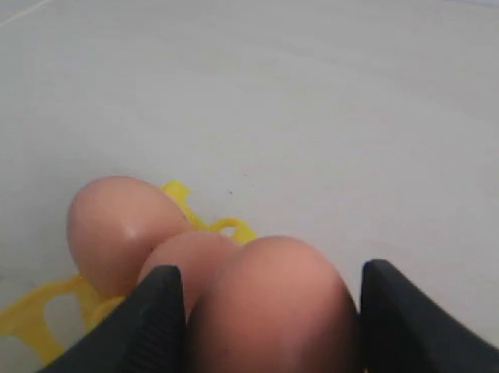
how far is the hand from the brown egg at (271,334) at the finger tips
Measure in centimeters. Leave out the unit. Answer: 2
